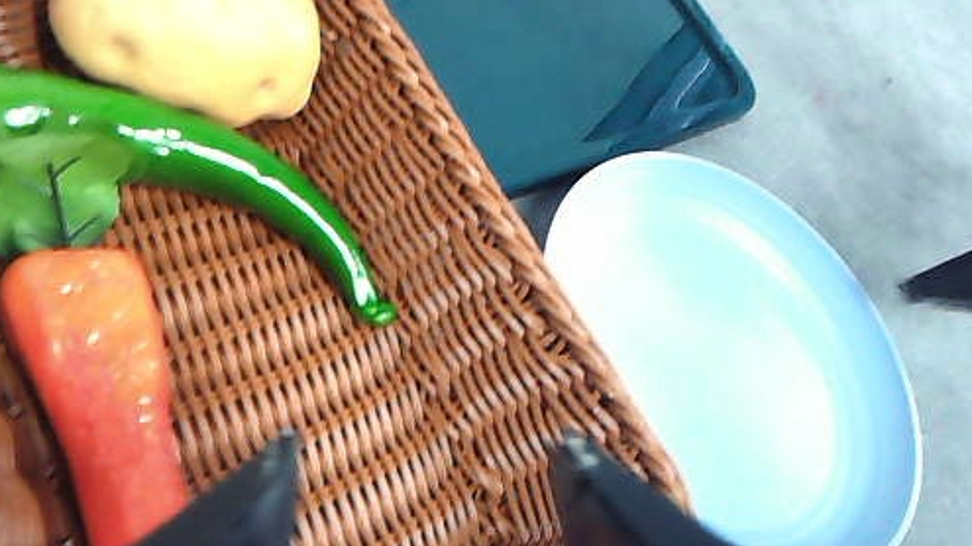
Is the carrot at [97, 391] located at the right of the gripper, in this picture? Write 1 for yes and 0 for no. 0
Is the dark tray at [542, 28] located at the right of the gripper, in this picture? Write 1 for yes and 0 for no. 1
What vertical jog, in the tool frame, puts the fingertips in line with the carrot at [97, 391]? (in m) down 0.041m
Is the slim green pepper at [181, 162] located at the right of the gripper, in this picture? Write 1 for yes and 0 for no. 0
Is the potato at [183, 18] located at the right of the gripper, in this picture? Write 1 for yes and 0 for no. 0
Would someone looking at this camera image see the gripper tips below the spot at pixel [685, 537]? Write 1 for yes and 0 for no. 0
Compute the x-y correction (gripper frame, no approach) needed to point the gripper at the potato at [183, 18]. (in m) left 0.078m, up 0.051m
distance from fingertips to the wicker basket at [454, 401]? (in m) ~0.190m
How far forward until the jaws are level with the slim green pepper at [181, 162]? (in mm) ~177mm
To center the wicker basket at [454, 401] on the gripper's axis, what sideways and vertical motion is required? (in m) right 0.009m, down 0.081m
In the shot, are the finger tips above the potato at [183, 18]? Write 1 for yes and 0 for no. 0
